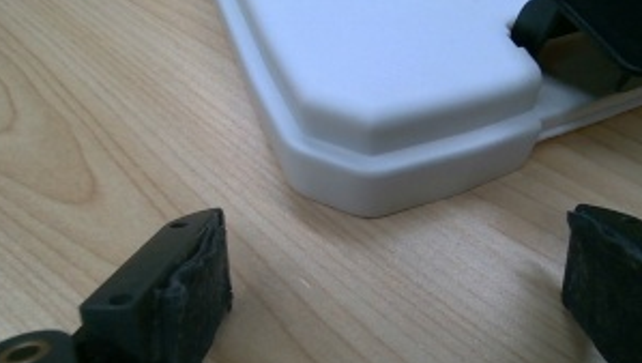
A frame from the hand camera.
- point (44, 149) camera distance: 13.1cm
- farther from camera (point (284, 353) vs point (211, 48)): point (211, 48)
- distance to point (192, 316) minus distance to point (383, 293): -3.4cm
